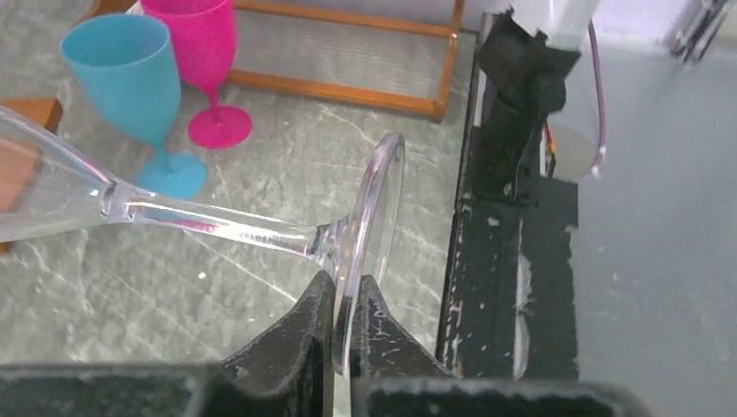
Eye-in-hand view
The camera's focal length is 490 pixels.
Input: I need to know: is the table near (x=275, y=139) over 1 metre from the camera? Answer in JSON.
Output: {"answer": false}
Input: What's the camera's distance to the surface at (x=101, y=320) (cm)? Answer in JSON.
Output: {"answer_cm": 42.2}
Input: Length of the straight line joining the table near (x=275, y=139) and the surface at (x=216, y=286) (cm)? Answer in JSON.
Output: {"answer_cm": 20.2}
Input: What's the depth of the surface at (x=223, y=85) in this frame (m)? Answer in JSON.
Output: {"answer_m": 0.638}
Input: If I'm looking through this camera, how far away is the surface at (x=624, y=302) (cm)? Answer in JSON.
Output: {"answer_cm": 45.2}
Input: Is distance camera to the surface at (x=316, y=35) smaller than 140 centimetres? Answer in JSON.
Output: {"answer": true}
